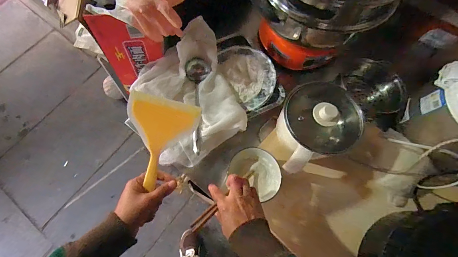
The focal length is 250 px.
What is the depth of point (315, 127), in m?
0.502
